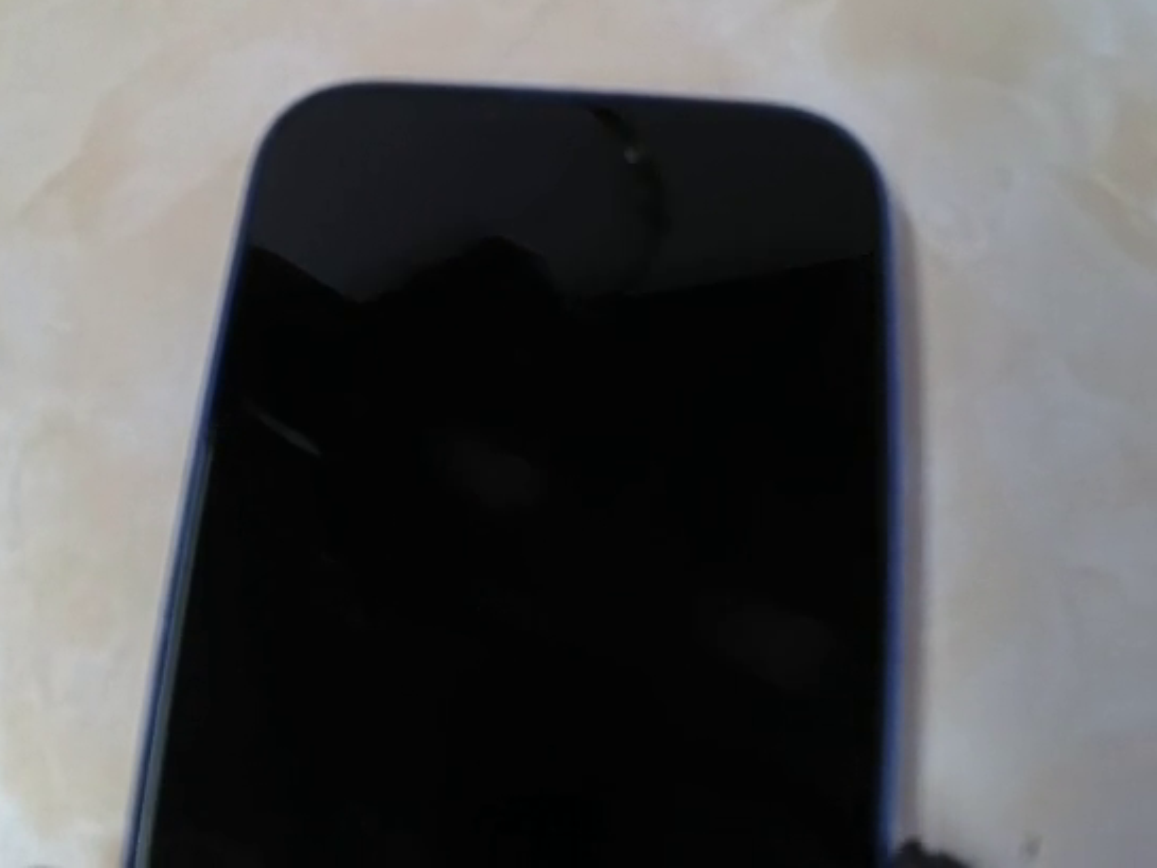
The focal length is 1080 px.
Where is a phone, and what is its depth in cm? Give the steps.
Pixel: (533, 593)
Edge pixels: (191, 473), (890, 484)
Apparent span = sqrt((890 - 191)^2 + (484 - 473)^2) = 699 px
Real span ≈ 7.0 cm
Distance from the camera = focal length * real span / apparent span = 1080 * 7.0 / 699 = 10.8 cm
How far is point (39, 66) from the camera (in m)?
0.134
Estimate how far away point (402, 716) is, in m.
0.097
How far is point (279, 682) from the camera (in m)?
0.099
